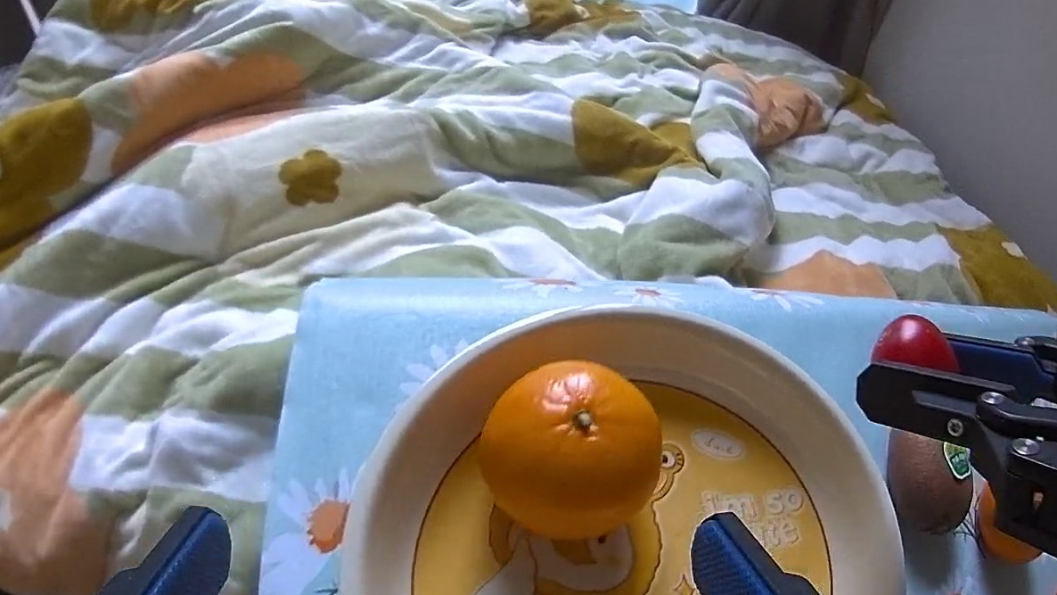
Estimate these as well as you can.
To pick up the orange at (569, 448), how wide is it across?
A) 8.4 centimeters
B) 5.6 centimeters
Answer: B)
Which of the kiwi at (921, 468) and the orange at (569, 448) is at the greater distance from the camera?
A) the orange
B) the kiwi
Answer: B)
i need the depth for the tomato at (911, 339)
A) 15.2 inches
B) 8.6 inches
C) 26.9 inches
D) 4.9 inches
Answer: D)
